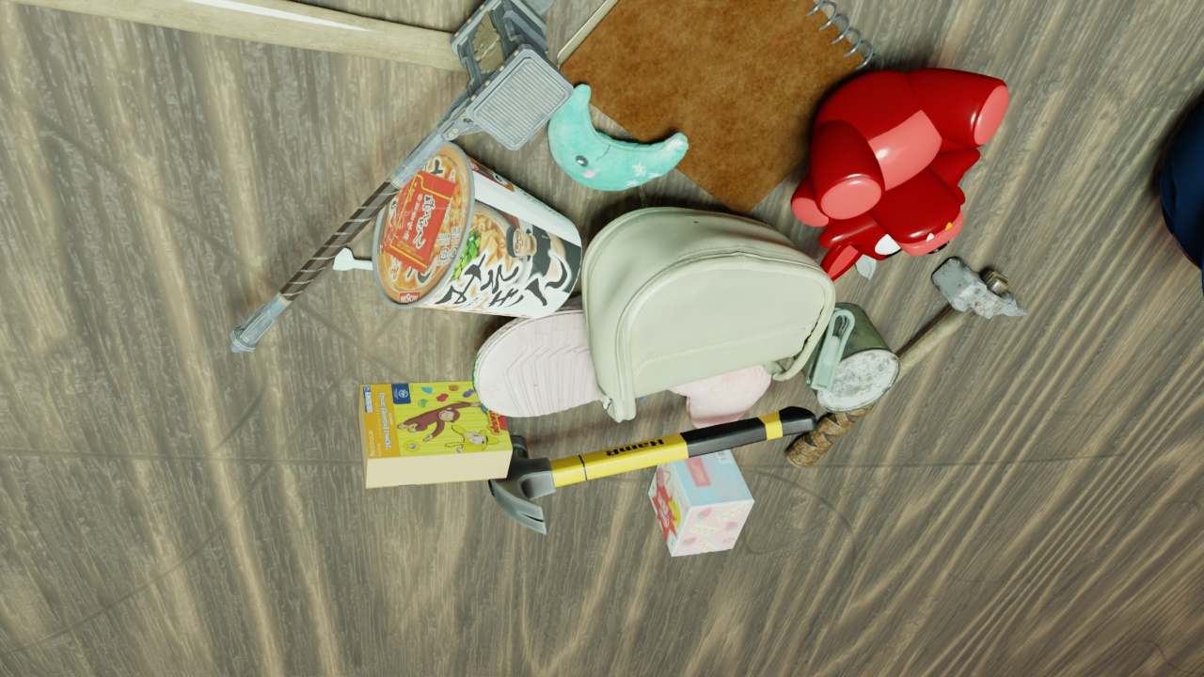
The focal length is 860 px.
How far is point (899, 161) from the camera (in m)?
0.634
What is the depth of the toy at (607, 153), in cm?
65.4
